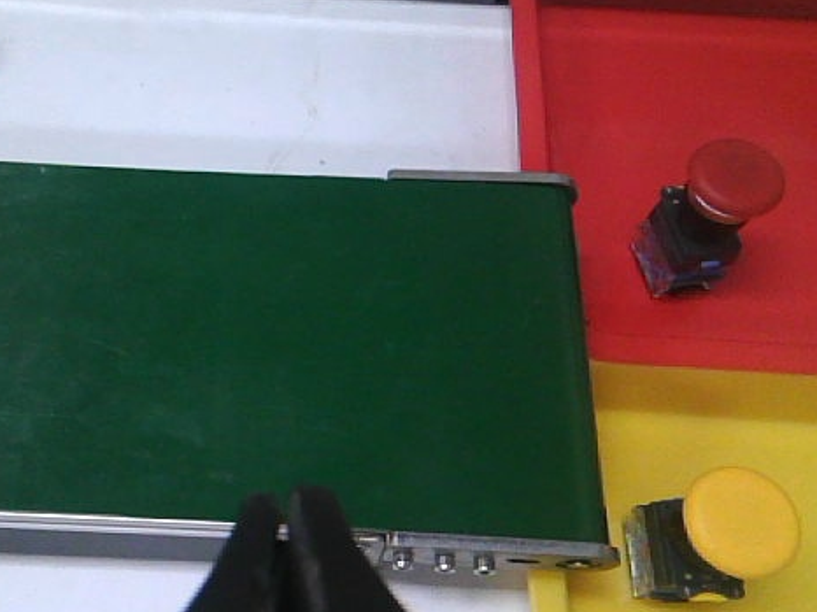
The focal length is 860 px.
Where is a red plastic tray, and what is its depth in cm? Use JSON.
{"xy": [661, 48], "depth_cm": 48.7}
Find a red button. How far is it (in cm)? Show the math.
Location: (735, 179)
Endpoints: (688, 181), (784, 181)
Size in pixels = 784 - 688 = 96 px
Physical size ≈ 3.8 cm
Depth = focal length * physical size / size in pixels = 860 * 3.8 / 96 = 34.0 cm
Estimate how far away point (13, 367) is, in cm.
32.5
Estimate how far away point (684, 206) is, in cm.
37.8
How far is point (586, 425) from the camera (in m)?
0.32
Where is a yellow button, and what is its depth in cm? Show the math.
Location: (738, 516)
Endpoints: (684, 523), (798, 523)
Size in pixels = 798 - 684 = 114 px
Physical size ≈ 3.7 cm
Depth = focal length * physical size / size in pixels = 860 * 3.7 / 114 = 27.9 cm
